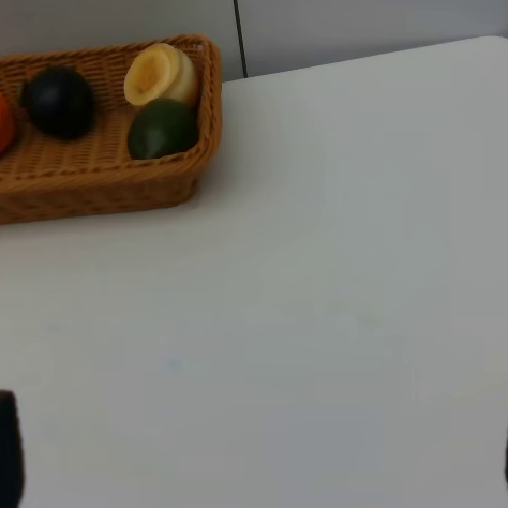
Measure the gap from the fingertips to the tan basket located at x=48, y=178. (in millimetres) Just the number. 411
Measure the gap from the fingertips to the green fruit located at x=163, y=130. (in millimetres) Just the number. 426
